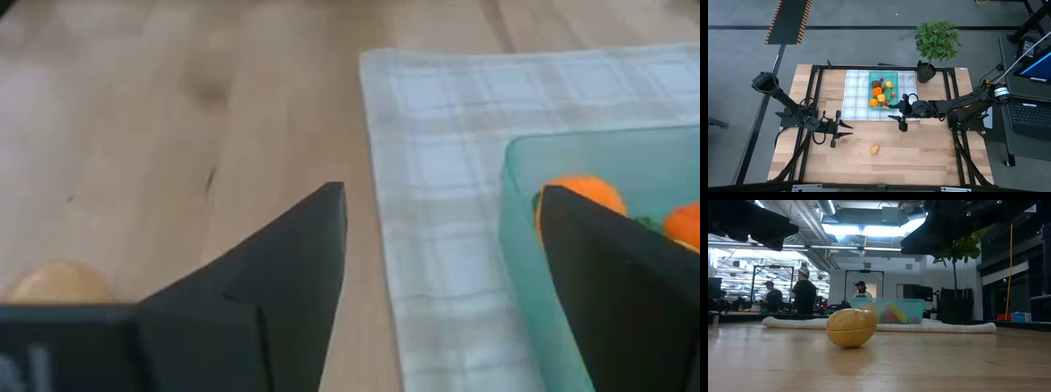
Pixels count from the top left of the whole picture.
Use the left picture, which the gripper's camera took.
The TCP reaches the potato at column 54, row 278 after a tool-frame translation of 0.178 m to the left, 0.096 m down and 0.103 m forward.
